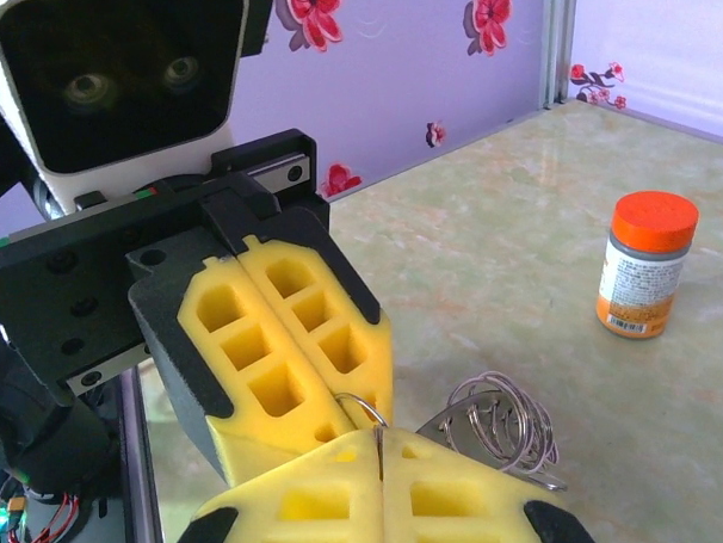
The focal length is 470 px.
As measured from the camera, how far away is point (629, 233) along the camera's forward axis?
31.4 cm

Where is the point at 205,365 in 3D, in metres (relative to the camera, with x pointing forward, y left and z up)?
(0.102, 0.034, -0.021)

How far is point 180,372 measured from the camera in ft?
0.328

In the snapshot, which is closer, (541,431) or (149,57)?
(149,57)

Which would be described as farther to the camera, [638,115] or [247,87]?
[638,115]

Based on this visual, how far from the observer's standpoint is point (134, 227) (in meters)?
0.119

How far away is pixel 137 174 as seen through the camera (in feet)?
0.426

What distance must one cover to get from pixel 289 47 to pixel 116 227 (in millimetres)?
542

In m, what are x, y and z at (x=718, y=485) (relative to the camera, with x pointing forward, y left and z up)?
(0.276, -0.219, -0.131)

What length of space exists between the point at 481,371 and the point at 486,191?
0.272 metres

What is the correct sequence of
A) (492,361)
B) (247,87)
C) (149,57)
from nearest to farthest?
(149,57), (492,361), (247,87)

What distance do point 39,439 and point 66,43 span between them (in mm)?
319

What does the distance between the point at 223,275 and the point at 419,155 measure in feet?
2.226

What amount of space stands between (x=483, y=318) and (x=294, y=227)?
31.9 cm

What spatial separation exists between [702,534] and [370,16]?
625mm

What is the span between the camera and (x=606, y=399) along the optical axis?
0.333 metres

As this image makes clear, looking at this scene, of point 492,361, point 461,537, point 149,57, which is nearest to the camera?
point 461,537

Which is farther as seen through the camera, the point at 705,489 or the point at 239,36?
the point at 705,489

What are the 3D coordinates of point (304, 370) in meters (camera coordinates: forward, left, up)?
(0.106, 0.013, -0.022)

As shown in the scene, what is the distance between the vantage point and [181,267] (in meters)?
0.116

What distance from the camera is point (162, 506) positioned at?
1.109ft

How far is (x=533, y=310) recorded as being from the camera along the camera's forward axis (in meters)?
0.410

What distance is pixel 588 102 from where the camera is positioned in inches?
29.27
